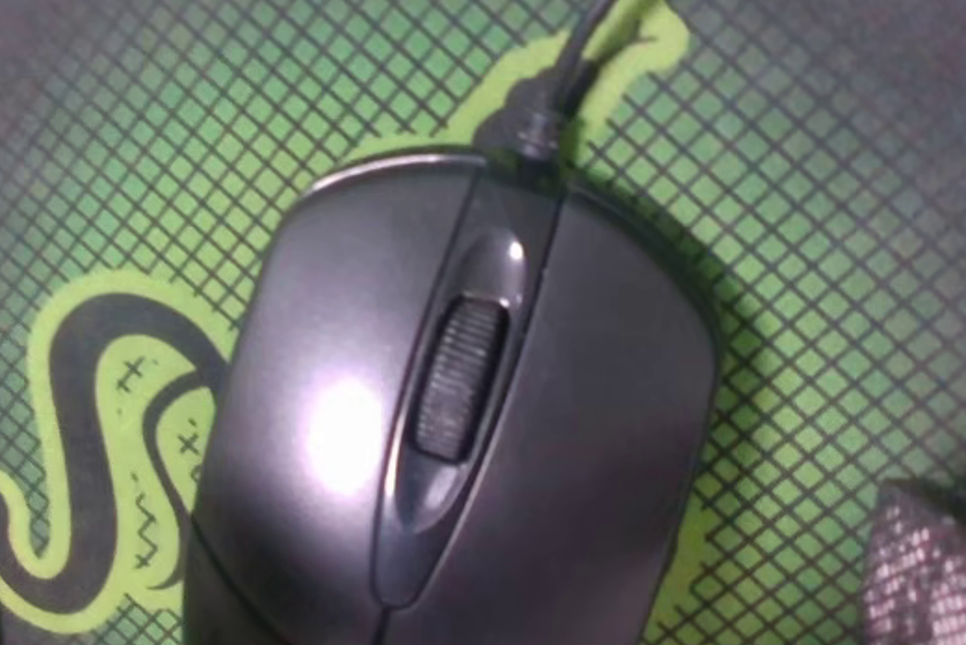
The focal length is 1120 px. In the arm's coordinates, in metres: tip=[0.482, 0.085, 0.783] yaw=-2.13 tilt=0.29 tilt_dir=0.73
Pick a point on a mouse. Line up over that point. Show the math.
Mouse: pixel (454, 445)
Going straight down, the gripper lands at: (441, 502)
Offset right in the image ≈ 0.001 m
Offset up in the image ≈ 0.006 m
Image right, in the arm's axes = (cos(yaw), sin(yaw)) = (cos(-2.13), sin(-2.13)) = (-0.531, -0.848)
Image up, in the arm's axes = (-sin(yaw), cos(yaw)) = (0.848, -0.531)
Move = offset right × image right + offset up × image up = 0.001 × (-0.531, -0.848) + 0.006 × (0.848, -0.531) = (0.005, -0.004) m
Goal = tip + move = (0.482, 0.085) + (0.005, -0.004) = (0.487, 0.081) m
Distance to move = √(0.005² + (-0.004)²) = 0.006 m
Lined up before the move (within 0.02 m)? 0.006 < 0.02, so yes
